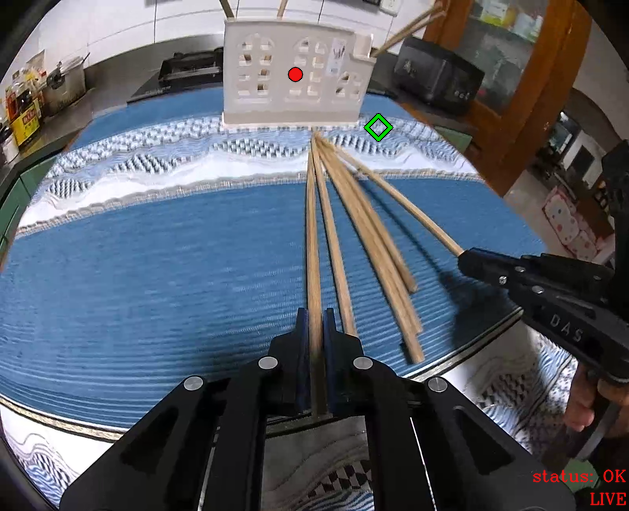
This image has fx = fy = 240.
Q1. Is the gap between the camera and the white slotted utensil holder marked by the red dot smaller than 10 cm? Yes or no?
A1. No

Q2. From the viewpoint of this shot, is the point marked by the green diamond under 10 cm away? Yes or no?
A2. No

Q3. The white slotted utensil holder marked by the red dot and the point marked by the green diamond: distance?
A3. 16.0 cm

